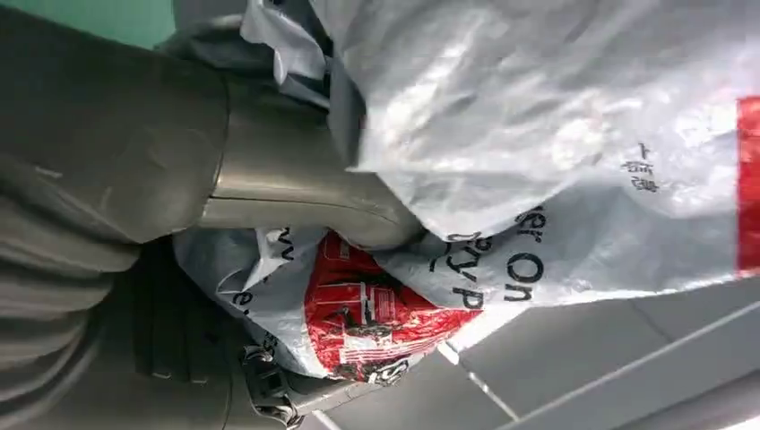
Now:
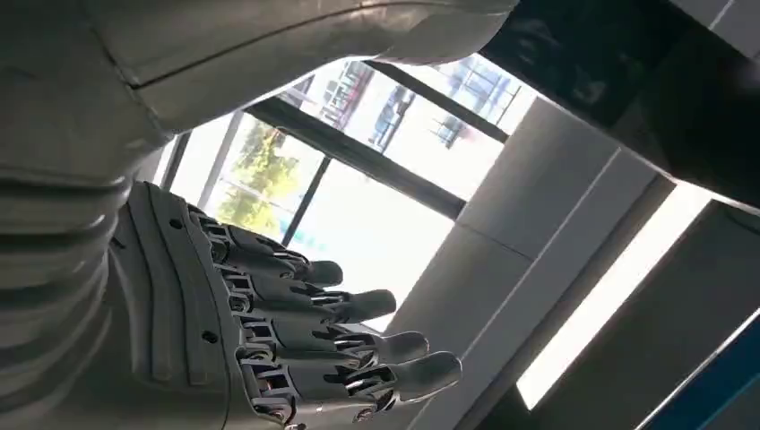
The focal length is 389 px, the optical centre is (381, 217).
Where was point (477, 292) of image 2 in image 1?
[582, 352]
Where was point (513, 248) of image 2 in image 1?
[646, 322]
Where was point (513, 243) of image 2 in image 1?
[647, 315]
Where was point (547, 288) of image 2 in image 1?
[673, 382]
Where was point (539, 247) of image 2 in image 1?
[681, 333]
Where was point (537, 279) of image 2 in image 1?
[664, 366]
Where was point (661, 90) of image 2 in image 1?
out of view
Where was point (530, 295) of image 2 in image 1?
[648, 380]
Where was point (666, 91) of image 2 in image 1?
out of view
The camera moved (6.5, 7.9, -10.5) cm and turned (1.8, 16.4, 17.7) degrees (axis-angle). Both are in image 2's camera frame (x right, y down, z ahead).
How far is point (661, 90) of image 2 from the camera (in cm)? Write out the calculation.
Same point in image 1: out of view, so can't triangulate
Depth ≈ 46.1 cm
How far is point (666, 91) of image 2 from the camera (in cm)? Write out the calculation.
Same point in image 1: out of view, so can't triangulate
Depth ≈ 46.1 cm
